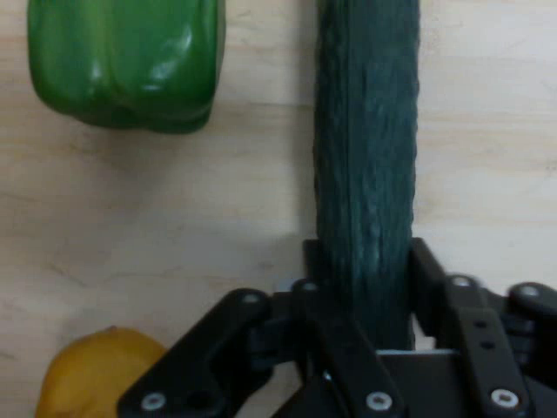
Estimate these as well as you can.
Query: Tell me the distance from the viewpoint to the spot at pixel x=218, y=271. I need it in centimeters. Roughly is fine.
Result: 20
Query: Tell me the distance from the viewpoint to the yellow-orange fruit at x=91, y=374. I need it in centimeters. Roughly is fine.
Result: 15
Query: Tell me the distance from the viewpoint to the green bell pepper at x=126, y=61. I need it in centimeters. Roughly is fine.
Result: 16
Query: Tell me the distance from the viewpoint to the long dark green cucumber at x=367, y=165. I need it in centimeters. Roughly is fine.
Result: 17
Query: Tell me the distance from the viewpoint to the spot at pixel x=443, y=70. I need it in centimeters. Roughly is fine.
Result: 22
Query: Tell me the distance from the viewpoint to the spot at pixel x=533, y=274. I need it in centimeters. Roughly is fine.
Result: 21
